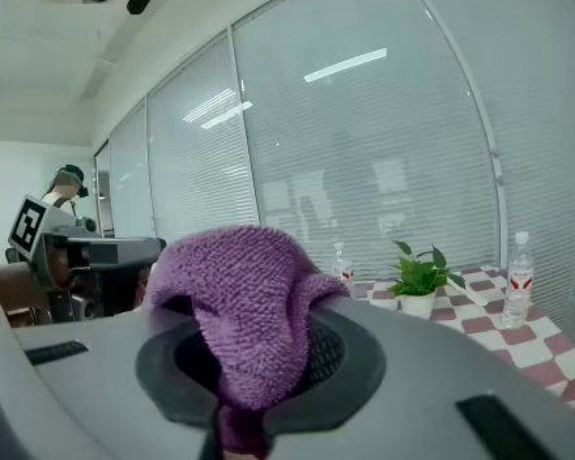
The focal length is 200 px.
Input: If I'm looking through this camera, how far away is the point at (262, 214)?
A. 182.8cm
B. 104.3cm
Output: B.
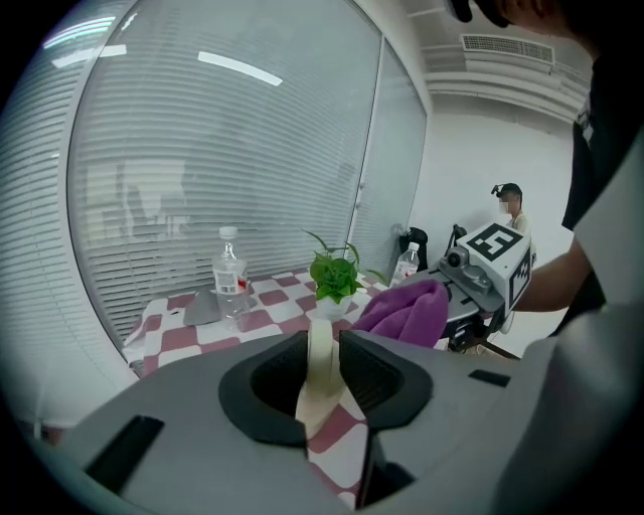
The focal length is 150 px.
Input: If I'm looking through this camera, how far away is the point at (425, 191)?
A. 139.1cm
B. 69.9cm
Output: A.
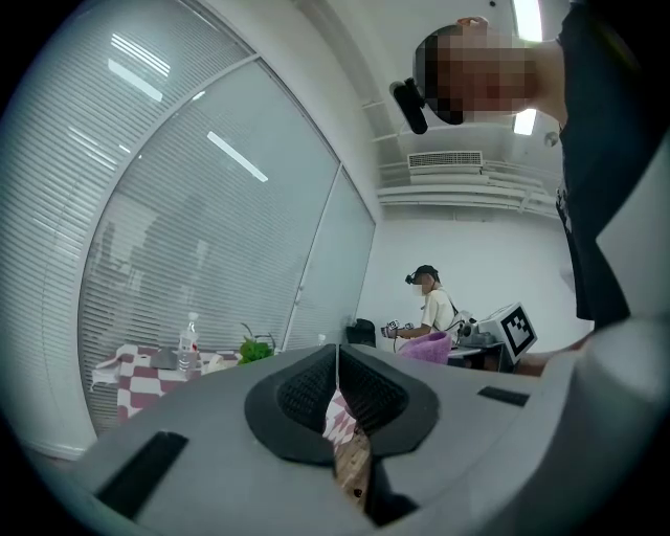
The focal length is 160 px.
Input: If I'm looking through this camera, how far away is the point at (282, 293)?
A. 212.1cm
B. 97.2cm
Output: B.
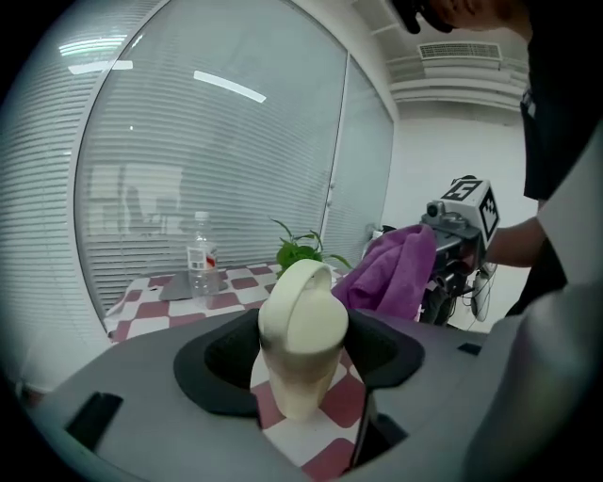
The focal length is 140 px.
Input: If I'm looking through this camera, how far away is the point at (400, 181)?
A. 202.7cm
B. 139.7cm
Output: B.
